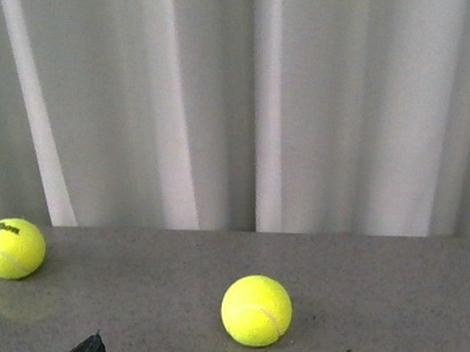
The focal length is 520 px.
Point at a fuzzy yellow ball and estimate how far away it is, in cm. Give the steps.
Position in the image: (9, 247)
Edges: (11, 218), (11, 278)
Size in the image = 278 - 218 = 60 px
Actual size ≈ 6.8 cm
Depth = focal length × actual size / size in the image = 520 × 6.8 / 60 = 58.9 cm
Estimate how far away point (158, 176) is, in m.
0.685
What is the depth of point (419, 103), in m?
0.608
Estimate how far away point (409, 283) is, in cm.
60.7
